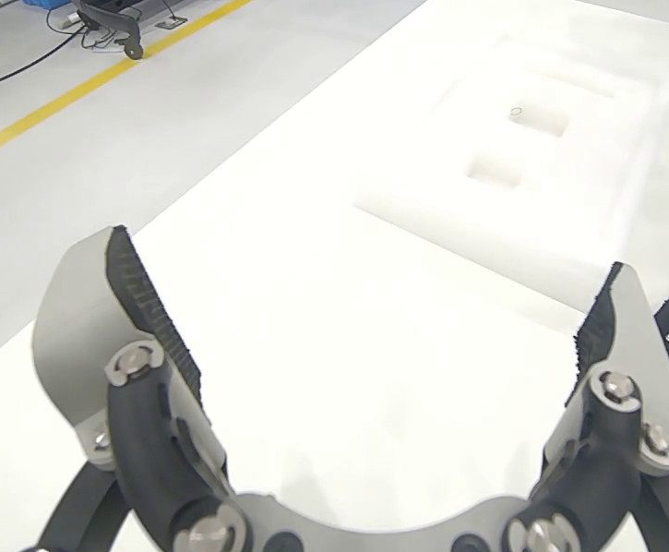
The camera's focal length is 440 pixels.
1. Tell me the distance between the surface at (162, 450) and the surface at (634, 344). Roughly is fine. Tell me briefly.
That's roughly 9 centimetres.
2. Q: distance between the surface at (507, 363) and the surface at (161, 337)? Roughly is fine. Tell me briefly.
About 23 centimetres.
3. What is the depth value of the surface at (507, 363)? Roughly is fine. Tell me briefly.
That's 27 centimetres.
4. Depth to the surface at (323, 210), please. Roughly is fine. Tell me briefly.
36 centimetres, roughly.
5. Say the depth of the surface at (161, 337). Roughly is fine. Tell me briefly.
About 10 centimetres.
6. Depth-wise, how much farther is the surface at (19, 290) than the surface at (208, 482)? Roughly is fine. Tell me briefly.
The gap is 106 centimetres.
